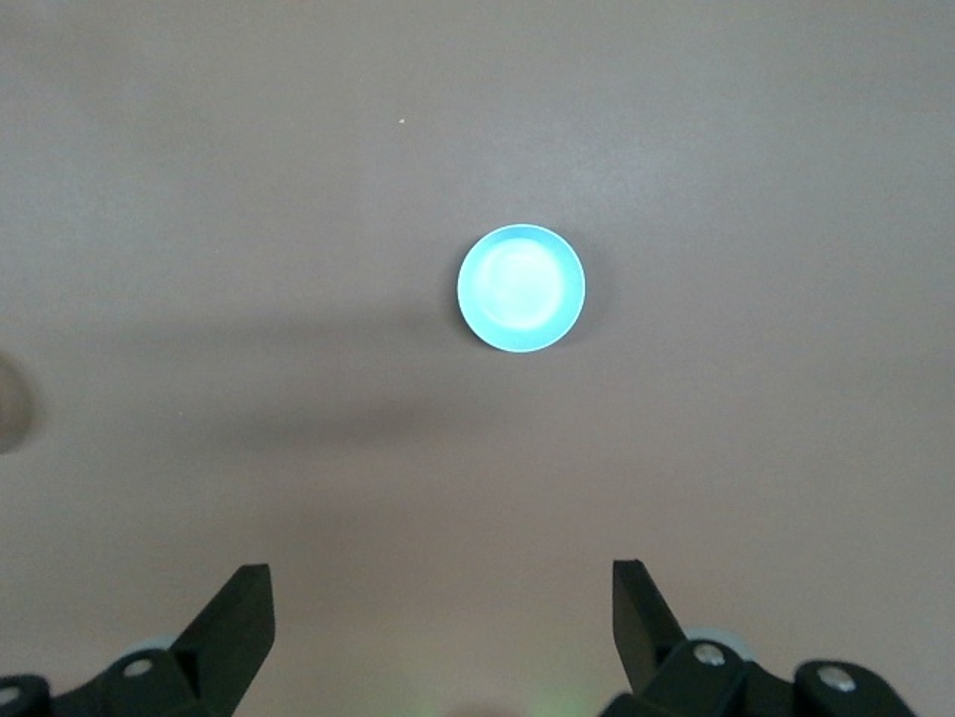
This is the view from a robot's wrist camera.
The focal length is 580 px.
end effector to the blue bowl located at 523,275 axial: 43cm
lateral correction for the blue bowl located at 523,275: right
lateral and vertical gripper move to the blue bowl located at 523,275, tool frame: right 6cm, then up 10cm
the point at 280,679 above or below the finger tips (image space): below
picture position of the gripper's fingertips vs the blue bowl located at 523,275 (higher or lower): lower
